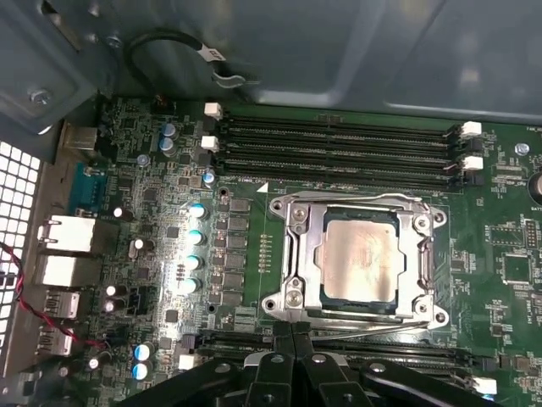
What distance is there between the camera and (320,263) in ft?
0.601

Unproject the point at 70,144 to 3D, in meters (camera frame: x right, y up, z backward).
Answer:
(-0.105, 0.033, -0.176)

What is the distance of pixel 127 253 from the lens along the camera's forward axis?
0.624ft

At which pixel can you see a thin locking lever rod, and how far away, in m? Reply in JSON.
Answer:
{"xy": [373, 331], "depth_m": 0.181}

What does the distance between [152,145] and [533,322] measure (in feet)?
0.787

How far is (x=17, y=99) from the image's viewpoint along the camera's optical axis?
0.130 metres

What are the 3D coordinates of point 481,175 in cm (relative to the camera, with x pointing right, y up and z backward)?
(11.6, 1.7, -18.1)

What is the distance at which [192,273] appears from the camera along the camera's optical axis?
0.188 metres

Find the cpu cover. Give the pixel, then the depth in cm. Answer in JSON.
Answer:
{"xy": [298, 255], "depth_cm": 18.5}

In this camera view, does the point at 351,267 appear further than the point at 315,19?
Yes

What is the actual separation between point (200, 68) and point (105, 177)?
3.34 inches

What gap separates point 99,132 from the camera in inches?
7.10

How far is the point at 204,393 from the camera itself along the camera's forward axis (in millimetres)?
96

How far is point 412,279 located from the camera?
181mm

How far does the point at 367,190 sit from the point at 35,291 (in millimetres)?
181

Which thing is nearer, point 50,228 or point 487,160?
point 50,228

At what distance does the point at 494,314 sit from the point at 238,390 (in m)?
0.156

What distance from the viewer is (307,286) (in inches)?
7.12

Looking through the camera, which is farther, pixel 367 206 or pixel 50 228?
pixel 367 206
